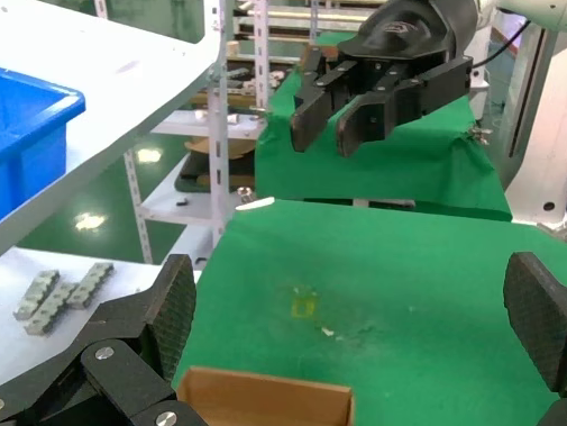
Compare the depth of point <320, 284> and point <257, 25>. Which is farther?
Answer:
point <257, 25>
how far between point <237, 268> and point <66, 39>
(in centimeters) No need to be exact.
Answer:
41 centimetres
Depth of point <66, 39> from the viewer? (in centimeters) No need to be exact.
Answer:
72 centimetres
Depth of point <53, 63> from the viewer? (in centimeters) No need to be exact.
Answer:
67 centimetres
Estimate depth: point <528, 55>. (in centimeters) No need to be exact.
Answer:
176 centimetres
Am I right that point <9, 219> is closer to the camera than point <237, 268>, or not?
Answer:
yes
